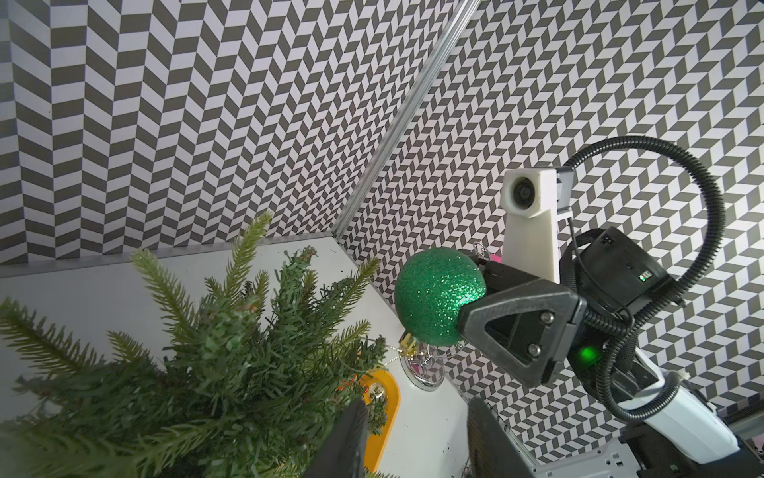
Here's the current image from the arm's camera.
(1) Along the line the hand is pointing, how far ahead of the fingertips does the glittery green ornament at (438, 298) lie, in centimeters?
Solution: 5.8 cm.
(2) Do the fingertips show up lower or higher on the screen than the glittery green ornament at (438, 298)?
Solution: Lower.
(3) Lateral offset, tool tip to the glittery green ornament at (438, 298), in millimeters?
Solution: 21 mm right.
